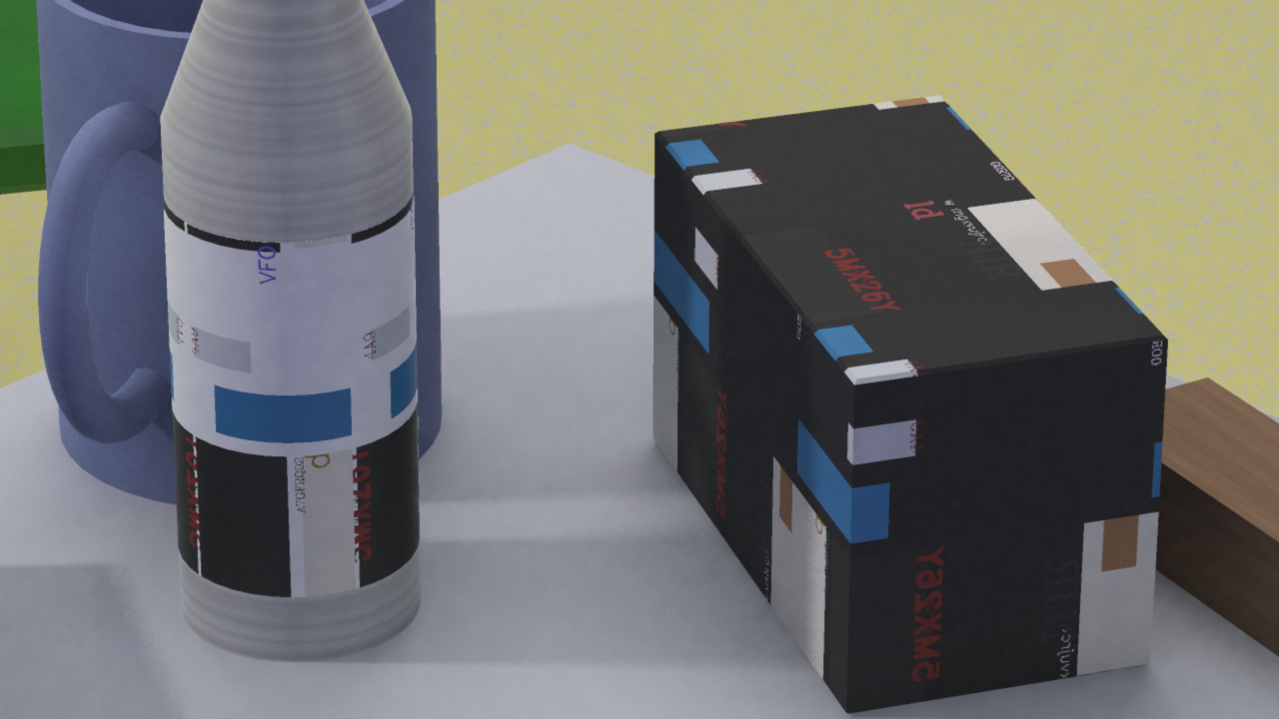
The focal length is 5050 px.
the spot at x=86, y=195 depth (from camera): 1018 mm
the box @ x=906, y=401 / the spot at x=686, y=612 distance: 89 mm
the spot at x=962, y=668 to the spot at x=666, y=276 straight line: 123 mm
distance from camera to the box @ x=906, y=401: 971 mm
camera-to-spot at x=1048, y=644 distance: 1007 mm
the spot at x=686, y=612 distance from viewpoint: 1036 mm
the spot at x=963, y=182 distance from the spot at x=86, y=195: 181 mm
